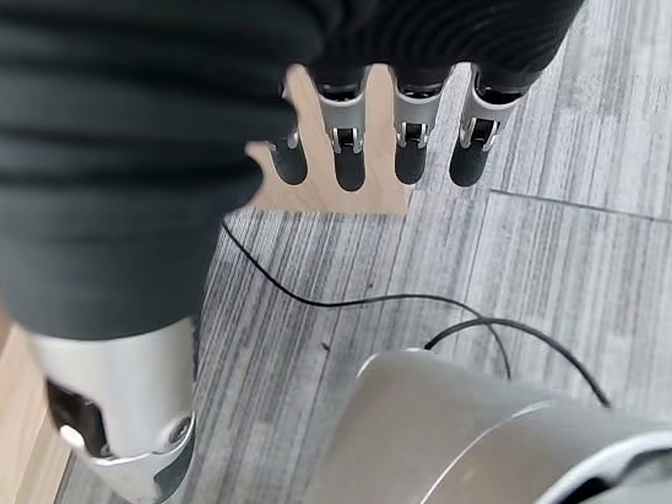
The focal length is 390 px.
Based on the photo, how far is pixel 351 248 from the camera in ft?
1.949

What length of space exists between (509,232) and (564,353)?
18.3 cm

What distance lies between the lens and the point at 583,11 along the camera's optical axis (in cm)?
64.4

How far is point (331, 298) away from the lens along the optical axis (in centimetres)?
57.7

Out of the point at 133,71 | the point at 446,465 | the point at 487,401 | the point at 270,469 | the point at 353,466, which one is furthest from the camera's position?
the point at 270,469

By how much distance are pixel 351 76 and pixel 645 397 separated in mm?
603

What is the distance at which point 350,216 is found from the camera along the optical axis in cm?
60.6

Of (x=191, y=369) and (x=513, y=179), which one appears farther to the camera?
(x=513, y=179)

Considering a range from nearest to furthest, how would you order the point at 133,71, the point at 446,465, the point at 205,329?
the point at 133,71
the point at 446,465
the point at 205,329

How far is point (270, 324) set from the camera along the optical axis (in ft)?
1.902

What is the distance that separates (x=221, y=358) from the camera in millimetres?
577

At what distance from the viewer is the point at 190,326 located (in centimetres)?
7.3

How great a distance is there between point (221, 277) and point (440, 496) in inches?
21.50

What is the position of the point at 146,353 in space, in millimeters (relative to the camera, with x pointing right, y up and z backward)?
(-32, -17, -65)

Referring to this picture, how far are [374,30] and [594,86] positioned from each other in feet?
2.293

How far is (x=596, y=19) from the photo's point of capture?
2.098ft

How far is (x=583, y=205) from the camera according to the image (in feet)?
1.861

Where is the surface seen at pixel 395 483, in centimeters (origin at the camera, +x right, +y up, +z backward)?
(2.1, -8.1, -13.1)

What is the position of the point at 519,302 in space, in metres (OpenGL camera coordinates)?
(0.259, -0.072, -0.543)

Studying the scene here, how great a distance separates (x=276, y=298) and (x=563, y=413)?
1.649 feet

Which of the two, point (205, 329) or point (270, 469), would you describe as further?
point (205, 329)

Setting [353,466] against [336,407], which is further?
[336,407]

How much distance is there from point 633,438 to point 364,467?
0.321ft
